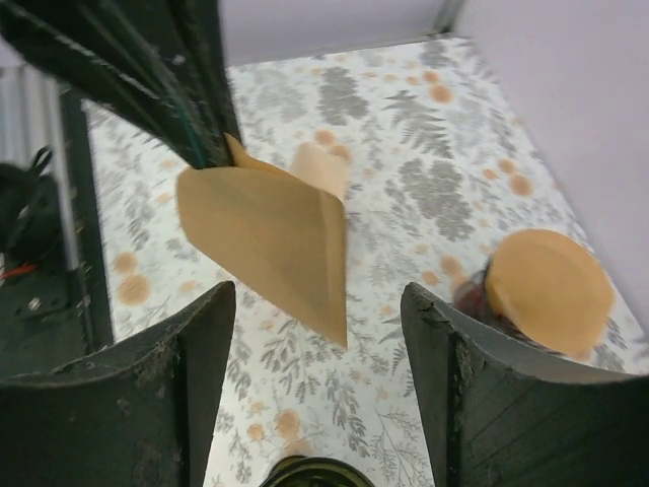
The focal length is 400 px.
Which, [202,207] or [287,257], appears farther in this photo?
[202,207]

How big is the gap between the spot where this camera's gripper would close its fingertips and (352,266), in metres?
0.413

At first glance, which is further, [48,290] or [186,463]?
[48,290]

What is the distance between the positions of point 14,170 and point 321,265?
0.429 m

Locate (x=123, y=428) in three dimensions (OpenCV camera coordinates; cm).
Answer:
(-3.3, 3.1, 6.6)

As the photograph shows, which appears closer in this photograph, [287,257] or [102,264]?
[287,257]

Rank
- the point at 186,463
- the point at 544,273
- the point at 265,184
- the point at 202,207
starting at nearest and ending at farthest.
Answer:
the point at 186,463 < the point at 265,184 < the point at 202,207 < the point at 544,273

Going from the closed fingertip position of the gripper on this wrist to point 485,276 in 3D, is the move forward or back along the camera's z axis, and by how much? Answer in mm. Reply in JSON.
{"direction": "forward", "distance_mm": 195}

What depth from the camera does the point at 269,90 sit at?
663 millimetres

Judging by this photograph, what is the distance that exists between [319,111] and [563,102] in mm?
386

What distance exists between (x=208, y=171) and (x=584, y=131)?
2.122 ft

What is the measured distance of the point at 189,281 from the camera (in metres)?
0.523

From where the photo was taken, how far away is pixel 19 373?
17.78 inches

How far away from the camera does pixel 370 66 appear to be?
71.3 cm

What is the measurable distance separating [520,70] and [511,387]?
2.508 feet

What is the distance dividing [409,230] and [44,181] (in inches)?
20.31

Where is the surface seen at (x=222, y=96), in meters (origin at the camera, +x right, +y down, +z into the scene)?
(-0.031, -0.046, 0.124)

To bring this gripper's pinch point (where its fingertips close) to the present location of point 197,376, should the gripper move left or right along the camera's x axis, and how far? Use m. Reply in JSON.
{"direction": "left", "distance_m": 0.031}

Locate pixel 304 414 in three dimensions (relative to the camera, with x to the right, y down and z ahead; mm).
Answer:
(-22, 205, 478)

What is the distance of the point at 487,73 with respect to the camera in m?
0.742

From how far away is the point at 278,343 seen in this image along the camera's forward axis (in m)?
0.507

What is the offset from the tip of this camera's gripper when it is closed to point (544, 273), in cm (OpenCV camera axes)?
(21.2, 0.9, 22.4)

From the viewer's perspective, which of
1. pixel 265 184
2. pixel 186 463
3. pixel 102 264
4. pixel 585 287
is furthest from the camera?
pixel 102 264

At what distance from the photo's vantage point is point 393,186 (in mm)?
620

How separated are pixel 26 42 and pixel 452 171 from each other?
1.992 ft

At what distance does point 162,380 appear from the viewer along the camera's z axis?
0.082 meters

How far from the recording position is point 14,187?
1.337 feet
